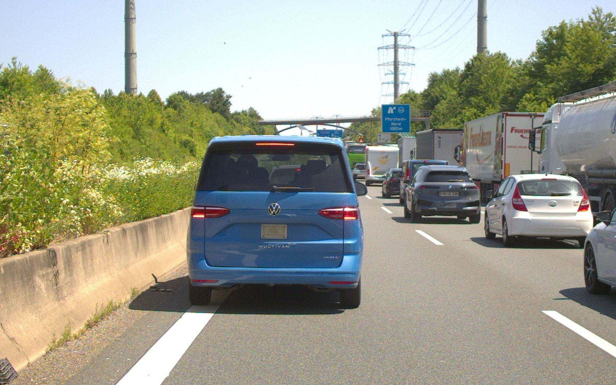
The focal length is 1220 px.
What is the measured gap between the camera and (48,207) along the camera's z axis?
10.7 m

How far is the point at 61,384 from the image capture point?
846 centimetres

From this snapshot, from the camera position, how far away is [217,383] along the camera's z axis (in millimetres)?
8677

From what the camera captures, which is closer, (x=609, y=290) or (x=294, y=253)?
(x=294, y=253)

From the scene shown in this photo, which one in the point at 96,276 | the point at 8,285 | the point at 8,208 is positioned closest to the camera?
the point at 8,285

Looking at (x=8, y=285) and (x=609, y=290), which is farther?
(x=609, y=290)

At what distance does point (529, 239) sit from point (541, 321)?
12.2m

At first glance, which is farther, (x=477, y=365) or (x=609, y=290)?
(x=609, y=290)

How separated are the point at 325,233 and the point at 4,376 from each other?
495 centimetres

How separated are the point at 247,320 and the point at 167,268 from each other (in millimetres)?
4346

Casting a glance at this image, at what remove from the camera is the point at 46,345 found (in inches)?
374

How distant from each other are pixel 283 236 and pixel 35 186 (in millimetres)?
3302

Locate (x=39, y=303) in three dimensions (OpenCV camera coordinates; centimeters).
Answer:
(-217, 89, 985)

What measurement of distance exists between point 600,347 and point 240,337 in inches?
125

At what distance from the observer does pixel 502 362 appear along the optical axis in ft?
32.0

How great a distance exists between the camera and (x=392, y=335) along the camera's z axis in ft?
36.9

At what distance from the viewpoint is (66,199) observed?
1075 cm

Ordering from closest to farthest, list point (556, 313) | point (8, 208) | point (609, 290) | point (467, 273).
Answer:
point (8, 208)
point (556, 313)
point (609, 290)
point (467, 273)

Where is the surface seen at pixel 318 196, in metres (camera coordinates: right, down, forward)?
(0.11, 0.04, 12.56)

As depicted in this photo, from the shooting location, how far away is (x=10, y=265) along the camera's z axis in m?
9.32

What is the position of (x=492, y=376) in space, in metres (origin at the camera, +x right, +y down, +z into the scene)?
(1.38, 1.37, 9.14)

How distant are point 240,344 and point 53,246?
187 cm

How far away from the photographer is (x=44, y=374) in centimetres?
887
